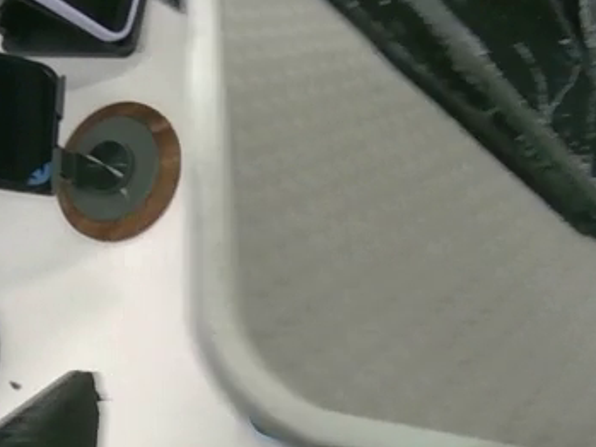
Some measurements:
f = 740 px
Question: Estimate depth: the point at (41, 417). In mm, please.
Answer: Roughly 111 mm.

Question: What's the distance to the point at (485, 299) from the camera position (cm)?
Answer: Estimated at 8 cm.

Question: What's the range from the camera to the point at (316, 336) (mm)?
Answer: The depth is 61 mm.

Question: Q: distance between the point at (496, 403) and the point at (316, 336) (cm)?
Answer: I'd say 2 cm.

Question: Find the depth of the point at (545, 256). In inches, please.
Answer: Maybe 3 in.

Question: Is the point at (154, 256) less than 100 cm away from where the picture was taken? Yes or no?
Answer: Yes.

